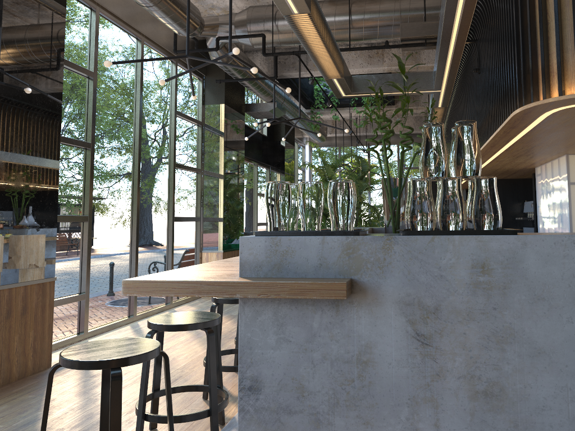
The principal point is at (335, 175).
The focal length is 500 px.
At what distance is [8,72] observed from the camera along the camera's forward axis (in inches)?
157

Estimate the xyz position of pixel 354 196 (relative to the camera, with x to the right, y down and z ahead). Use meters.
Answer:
(0.07, 0.08, 1.87)

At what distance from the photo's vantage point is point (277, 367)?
180cm

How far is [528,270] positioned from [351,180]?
693 millimetres

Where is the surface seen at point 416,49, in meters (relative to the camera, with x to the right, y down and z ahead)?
(0.99, -1.55, 6.08)

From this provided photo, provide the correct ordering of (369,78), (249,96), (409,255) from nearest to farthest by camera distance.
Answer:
(409,255), (369,78), (249,96)

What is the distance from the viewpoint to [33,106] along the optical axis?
4.26 metres

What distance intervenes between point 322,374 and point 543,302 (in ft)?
2.63

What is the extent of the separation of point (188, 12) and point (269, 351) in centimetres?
399

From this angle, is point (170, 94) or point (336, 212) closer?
point (336, 212)

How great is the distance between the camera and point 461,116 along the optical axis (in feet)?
26.4

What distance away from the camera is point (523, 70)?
11.8 feet

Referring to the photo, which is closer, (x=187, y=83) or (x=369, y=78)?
(x=369, y=78)

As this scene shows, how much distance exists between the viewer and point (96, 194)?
227 inches

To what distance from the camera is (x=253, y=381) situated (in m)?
1.81

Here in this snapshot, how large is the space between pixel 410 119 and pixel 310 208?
1383cm

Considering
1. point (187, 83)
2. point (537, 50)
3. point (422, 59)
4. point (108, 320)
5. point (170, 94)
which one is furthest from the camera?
point (422, 59)

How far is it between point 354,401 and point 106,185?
5089 mm

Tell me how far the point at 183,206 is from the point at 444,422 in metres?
6.81

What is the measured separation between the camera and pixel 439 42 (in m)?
3.02

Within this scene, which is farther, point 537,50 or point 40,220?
point 40,220

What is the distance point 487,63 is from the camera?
5.15m

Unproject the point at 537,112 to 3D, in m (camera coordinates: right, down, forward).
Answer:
(1.47, -0.46, 3.62)
